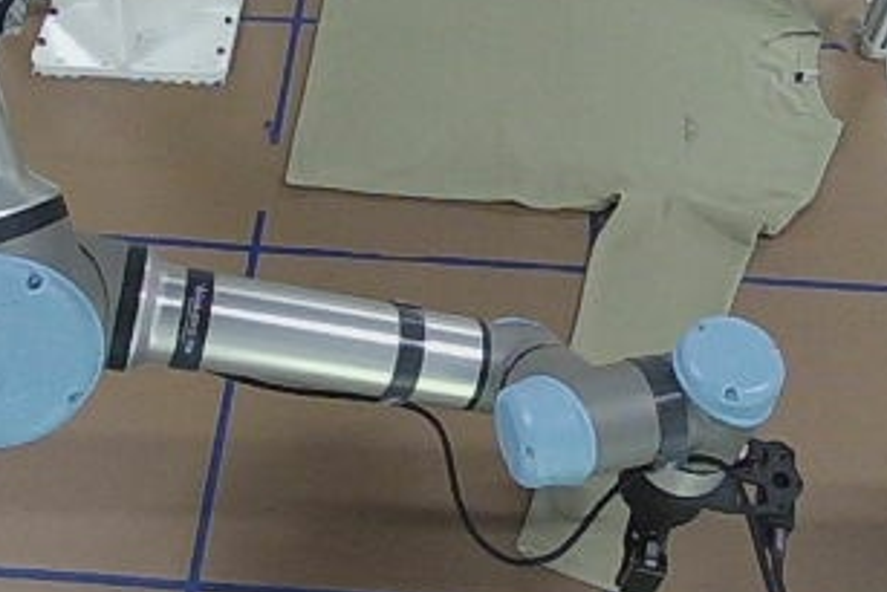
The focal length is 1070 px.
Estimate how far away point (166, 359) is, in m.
0.783
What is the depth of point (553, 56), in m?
1.446
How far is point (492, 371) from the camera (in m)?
0.831
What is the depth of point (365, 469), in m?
1.088
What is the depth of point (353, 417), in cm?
112.5
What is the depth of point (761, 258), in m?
1.246
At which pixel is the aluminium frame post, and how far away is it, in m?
(876, 21), 1.384 m
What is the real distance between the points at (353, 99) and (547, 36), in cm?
28.7
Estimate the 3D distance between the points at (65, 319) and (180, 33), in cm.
92.4
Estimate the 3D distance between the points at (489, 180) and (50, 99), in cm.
58.4
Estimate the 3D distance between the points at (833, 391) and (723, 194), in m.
0.275
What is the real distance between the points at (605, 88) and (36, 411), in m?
0.979
